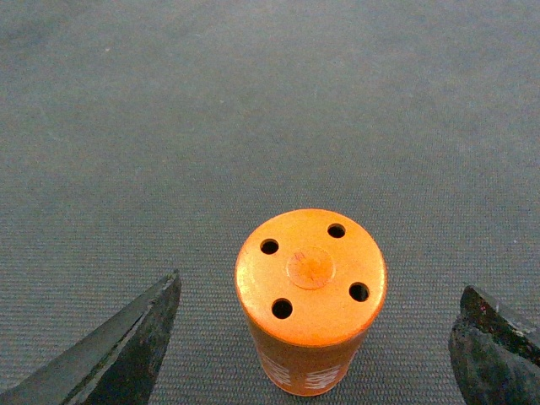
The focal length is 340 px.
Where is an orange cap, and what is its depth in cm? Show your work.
Position in the image: (312, 269)
Endpoints: (247, 321), (386, 275)
Apparent size = √((386 - 247)² + (321 - 275)²) = 146 px
Physical size ≈ 4.2 cm
Depth = focal length · physical size / apparent size = 340 · 4.2 / 146 = 9.8 cm
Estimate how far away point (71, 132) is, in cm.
29.1
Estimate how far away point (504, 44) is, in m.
0.37
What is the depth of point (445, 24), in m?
0.41
